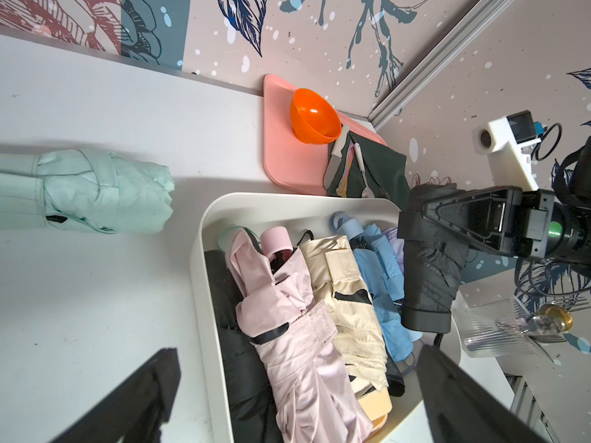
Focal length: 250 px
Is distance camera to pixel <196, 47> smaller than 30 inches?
yes
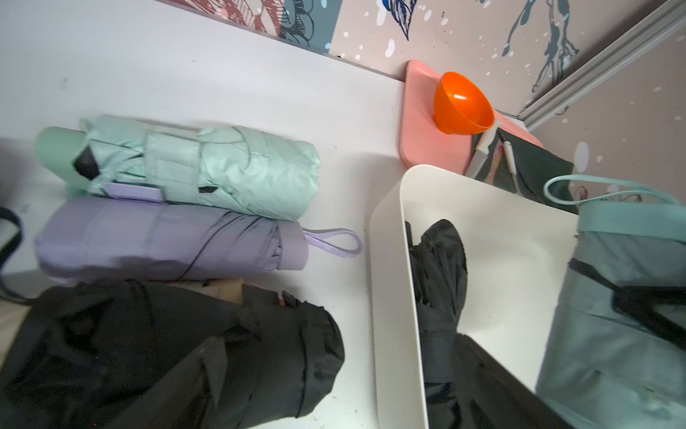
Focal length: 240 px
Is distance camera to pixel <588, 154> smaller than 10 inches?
no
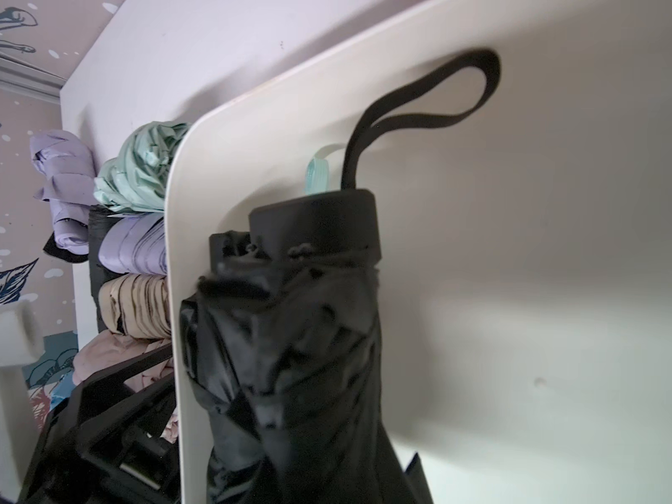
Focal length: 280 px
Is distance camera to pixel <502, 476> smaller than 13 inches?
yes
